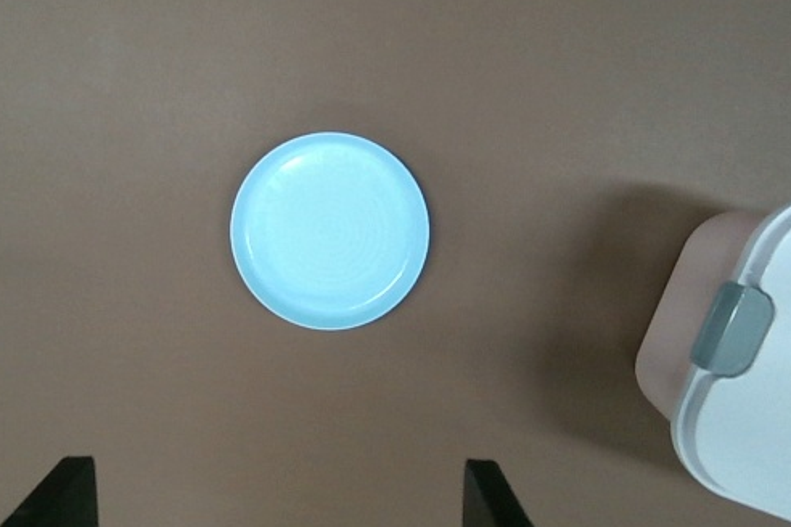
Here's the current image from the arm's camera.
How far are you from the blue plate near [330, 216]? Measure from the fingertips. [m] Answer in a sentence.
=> The blue plate is 0.441 m away.
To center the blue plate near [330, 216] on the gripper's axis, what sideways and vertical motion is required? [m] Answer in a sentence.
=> Shift 0.021 m to the right and 0.065 m up.
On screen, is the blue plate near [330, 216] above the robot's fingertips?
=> Yes.
